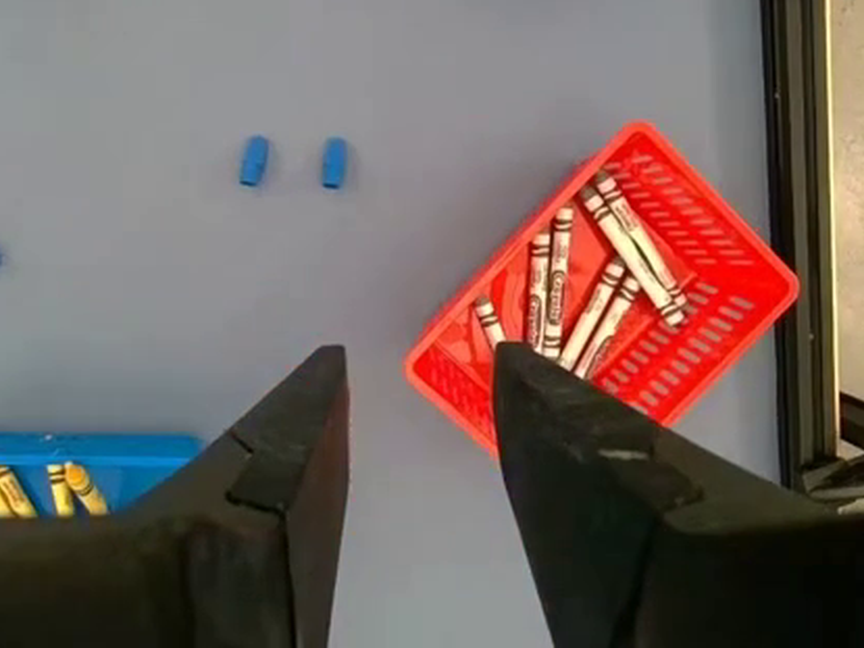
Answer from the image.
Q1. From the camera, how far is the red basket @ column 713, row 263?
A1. 33.4 cm

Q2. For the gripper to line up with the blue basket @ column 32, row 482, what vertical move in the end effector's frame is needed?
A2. 17.4 cm down

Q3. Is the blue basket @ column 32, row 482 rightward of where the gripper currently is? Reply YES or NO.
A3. NO

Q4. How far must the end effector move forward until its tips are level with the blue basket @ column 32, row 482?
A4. 19.8 cm

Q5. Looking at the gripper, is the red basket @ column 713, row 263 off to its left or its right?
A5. Right

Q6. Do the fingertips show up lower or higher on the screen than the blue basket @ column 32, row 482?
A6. Higher

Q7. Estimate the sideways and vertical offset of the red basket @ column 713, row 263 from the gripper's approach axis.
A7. 16.6 cm right; 5.9 cm down

